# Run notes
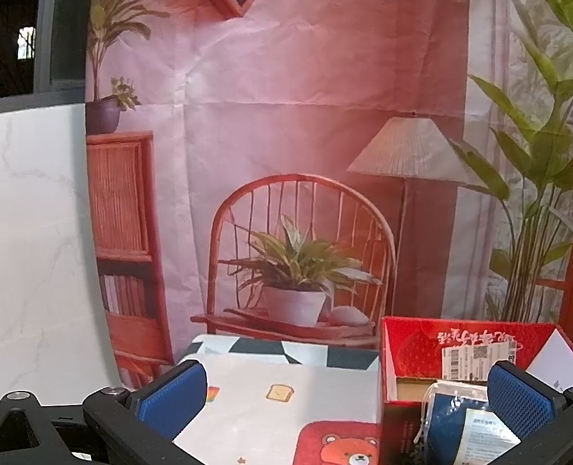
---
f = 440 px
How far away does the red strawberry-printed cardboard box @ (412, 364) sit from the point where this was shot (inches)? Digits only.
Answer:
26.0
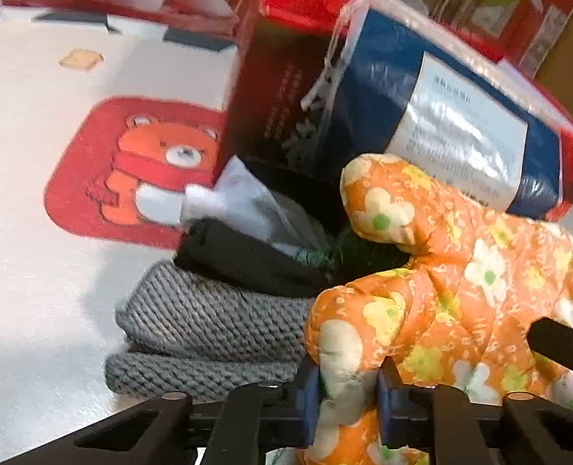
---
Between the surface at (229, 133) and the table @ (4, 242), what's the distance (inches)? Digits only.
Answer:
6.1
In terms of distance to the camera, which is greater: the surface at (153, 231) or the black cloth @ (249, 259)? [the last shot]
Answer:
surface at (153, 231)
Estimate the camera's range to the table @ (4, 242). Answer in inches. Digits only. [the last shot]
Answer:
8.4
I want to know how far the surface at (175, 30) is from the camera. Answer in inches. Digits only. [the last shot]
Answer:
20.0
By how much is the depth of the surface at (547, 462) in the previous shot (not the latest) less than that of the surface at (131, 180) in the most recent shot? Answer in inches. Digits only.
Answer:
8.7
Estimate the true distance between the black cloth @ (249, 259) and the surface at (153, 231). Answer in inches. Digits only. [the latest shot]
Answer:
3.3
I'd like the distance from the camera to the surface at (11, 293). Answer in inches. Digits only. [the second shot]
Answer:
7.6
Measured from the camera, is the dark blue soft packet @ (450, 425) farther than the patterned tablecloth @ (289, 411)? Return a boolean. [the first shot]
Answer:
false
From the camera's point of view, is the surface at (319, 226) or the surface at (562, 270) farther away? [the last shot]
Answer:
surface at (319, 226)
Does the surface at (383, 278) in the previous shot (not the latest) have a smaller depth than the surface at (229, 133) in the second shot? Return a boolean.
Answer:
false
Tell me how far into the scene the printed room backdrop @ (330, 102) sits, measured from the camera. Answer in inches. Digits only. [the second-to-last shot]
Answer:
31.6
